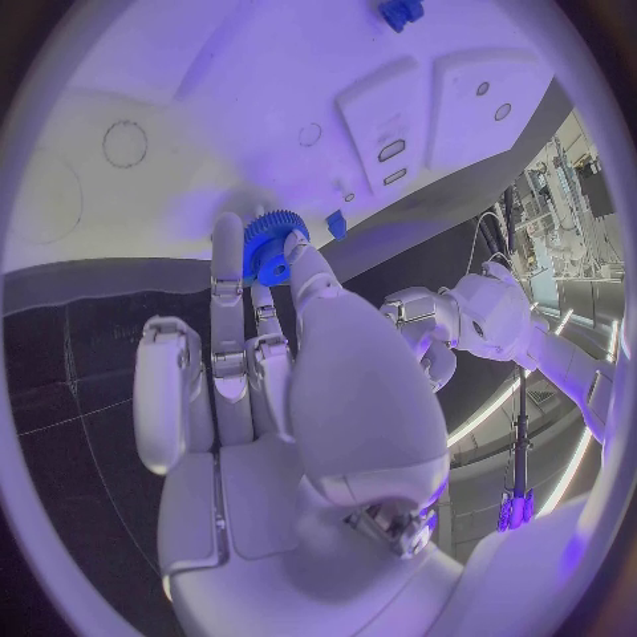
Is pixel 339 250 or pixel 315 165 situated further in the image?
pixel 339 250

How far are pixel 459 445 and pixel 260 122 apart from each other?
377.0 cm

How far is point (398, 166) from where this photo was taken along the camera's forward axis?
0.133 metres

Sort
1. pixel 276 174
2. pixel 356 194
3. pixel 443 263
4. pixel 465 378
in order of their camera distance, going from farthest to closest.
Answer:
pixel 465 378, pixel 443 263, pixel 356 194, pixel 276 174

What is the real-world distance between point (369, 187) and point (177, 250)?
0.197 metres

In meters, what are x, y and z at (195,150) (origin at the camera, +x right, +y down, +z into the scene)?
(-0.063, -0.073, 0.068)

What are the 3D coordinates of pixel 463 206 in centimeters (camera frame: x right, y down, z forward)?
(35.7, -21.1, 30.1)

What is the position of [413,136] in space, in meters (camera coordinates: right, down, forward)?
(0.080, -0.116, 0.101)

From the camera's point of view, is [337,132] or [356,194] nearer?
[337,132]

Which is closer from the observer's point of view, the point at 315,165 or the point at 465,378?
the point at 315,165

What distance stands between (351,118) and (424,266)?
65.9 cm

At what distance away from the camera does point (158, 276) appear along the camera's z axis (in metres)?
0.142

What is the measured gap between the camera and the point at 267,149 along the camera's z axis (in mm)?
91

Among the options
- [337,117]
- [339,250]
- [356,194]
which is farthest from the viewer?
[339,250]

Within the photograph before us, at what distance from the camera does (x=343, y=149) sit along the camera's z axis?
0.363ft

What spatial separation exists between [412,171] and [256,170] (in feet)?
0.500

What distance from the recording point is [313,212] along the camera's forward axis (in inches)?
7.15

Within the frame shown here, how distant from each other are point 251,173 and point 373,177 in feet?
0.355

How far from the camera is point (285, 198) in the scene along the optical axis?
0.143 m

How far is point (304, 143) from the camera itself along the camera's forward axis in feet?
0.318

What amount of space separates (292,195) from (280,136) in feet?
0.188

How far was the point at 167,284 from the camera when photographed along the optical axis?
0.528 ft

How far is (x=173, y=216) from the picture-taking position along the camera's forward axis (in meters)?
0.099
